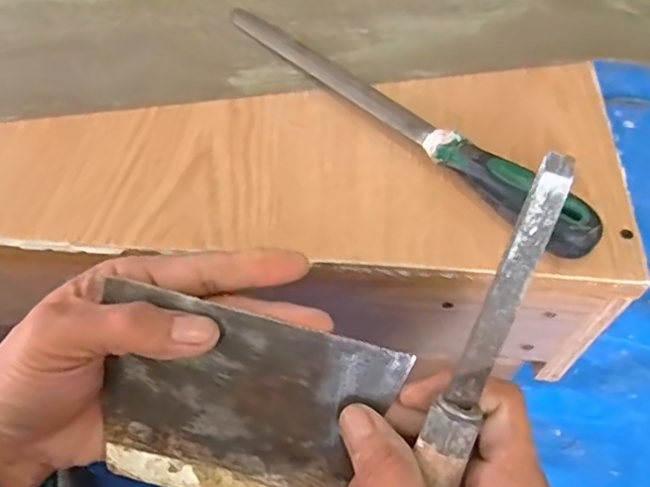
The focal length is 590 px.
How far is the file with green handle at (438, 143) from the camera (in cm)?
37.9
